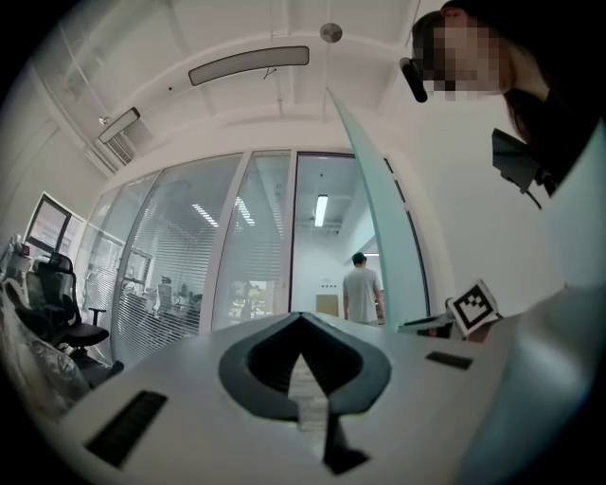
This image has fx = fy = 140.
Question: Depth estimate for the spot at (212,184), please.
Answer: 108.7 centimeters

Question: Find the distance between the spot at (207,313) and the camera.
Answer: 68.4 centimeters

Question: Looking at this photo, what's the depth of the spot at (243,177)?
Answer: 108.7 centimeters

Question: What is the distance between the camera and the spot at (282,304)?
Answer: 73.5 centimeters

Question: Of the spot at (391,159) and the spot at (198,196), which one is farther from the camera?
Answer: The spot at (391,159)

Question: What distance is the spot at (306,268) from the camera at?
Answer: 452.5 centimeters

